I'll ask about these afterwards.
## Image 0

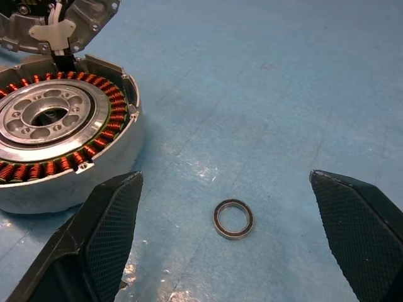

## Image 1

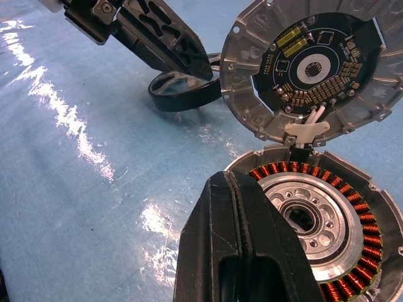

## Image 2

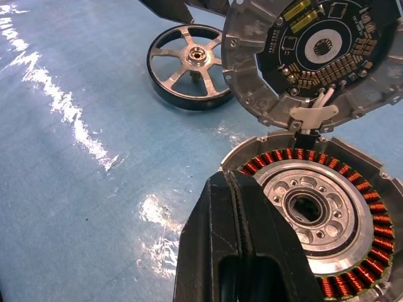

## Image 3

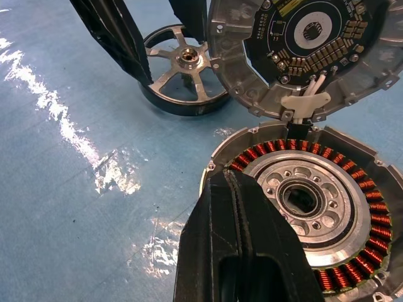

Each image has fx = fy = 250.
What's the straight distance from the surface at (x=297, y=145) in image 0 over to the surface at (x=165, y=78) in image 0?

About 0.115 m apart.

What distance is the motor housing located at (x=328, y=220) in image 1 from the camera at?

Maybe 0.131 m.

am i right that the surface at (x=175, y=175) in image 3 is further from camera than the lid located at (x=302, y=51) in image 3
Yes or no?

Yes

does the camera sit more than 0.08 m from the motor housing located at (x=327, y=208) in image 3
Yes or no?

Yes

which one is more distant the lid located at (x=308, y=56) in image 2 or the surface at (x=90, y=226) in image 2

The surface at (x=90, y=226) in image 2 sits farther back.

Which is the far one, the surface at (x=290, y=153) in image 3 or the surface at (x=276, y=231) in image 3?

The farther one is the surface at (x=290, y=153) in image 3.

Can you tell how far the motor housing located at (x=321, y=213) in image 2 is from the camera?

I'd estimate 0.124 m.

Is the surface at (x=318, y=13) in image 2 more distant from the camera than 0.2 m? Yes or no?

No

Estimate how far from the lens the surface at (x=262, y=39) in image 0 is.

Maybe 0.258 m.

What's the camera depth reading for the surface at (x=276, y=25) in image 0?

Somewhere near 0.282 m.

